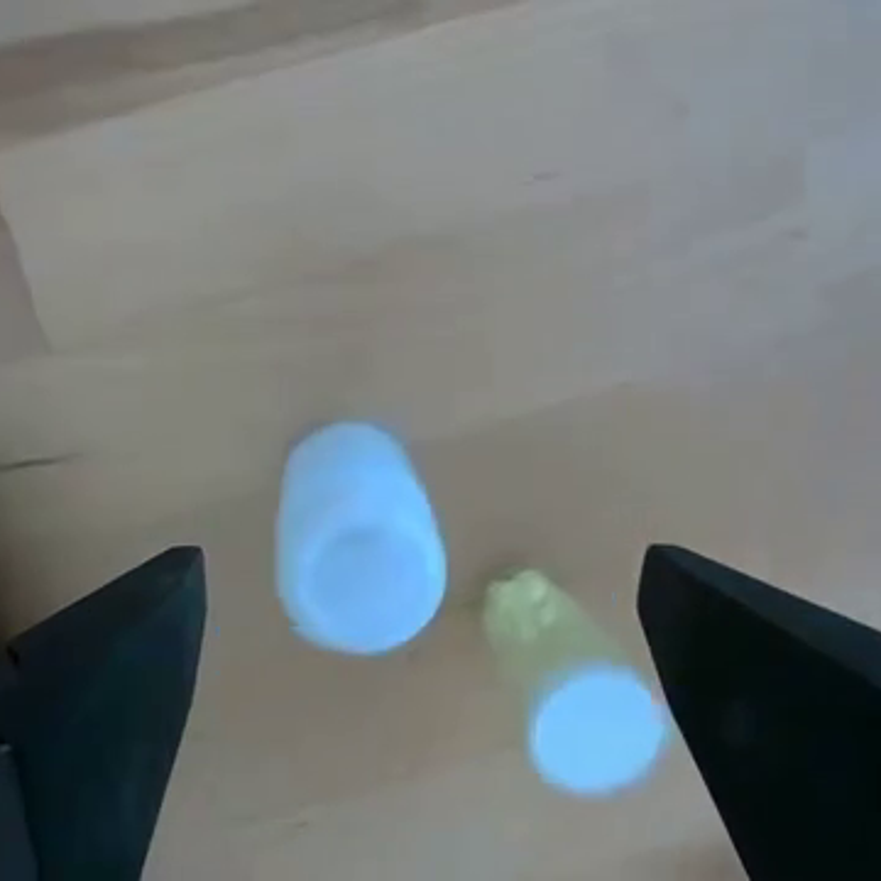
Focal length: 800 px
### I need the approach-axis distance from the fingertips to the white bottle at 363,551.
35 millimetres

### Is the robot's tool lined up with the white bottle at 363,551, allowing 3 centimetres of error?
Yep

